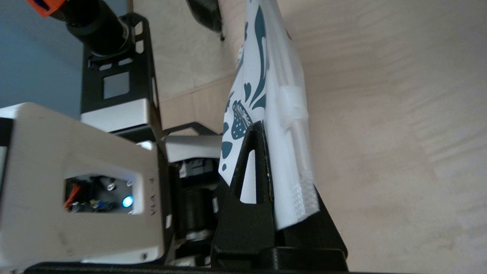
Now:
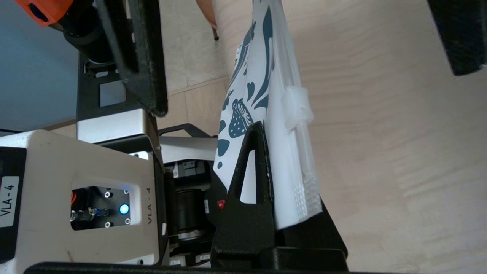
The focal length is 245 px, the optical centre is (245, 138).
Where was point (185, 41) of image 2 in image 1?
[191, 43]
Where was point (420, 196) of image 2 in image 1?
[449, 160]
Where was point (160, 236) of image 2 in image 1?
[164, 229]
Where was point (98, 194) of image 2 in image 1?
[102, 188]
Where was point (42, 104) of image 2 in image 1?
[52, 108]
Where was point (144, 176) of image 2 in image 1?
[147, 165]
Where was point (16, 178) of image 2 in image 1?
[3, 148]
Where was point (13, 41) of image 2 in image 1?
[23, 44]
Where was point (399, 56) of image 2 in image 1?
[416, 13]
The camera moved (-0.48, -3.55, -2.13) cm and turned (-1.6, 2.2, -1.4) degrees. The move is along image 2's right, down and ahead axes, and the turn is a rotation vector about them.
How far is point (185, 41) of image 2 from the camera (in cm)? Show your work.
In image 1: (191, 43)
Lens distortion: small
Without the rotation = (191, 43) rotated by (1.6, -2.2, 1.4) degrees = (183, 33)
Shift in y = 33 - 41 = -8 px, too small to triangulate
Depth by eye: about 138.0 cm
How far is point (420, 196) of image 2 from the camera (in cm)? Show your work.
In image 1: (449, 160)
Lens distortion: small
Without the rotation = (449, 160) rotated by (1.6, -2.2, 1.4) degrees = (433, 157)
Shift in y = 157 - 196 = -39 px
Pixels from centre = 157 - 138 = 19 px
Depth = (focal length * move down - pixels from centre * move ahead) / shift = (245 * (-3.55) - 19 * (-2.13)) / (-39) = (-869.75 - (-40.47)) / (-39) = -829.28 / (-39) = 21.3 cm
